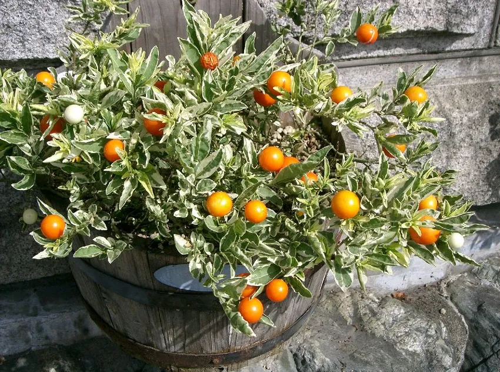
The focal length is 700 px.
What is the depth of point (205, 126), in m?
0.562
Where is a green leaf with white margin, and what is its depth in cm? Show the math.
Location: (301, 166)
Edges: (273, 183), (332, 147)
Apparent size = √((332 − 273)² + (183 − 147)²) = 69 px
True size ≈ 5.8 cm
Distance from the camera = focal length × true size ÷ apparent size = 700 × 5.8 ÷ 69 = 58.8 cm
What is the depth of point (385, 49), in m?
0.864
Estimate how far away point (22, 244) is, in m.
0.866
